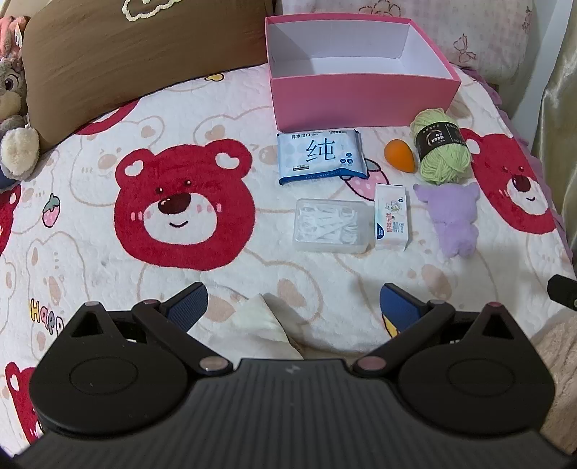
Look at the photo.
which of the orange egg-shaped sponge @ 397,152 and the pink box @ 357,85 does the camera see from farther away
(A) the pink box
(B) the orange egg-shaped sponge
B
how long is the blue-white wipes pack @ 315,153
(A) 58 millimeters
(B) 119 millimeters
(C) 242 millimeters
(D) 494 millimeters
B
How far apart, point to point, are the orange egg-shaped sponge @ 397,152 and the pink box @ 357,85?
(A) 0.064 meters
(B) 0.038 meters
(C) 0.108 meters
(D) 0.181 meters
C
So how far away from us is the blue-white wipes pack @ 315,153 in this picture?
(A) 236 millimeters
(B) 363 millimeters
B
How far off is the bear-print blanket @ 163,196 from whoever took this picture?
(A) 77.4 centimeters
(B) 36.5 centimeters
B
